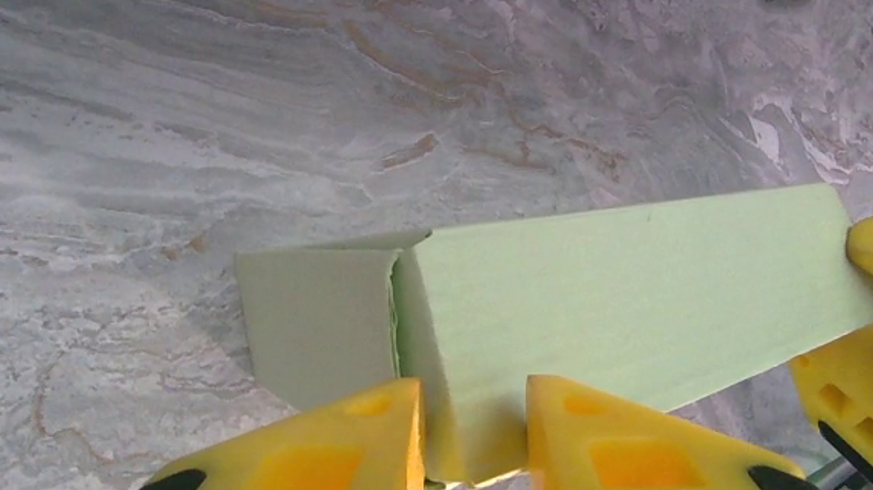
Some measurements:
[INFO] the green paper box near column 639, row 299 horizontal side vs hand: Right.
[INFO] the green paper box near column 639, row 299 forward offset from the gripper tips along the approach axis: 30 millimetres.
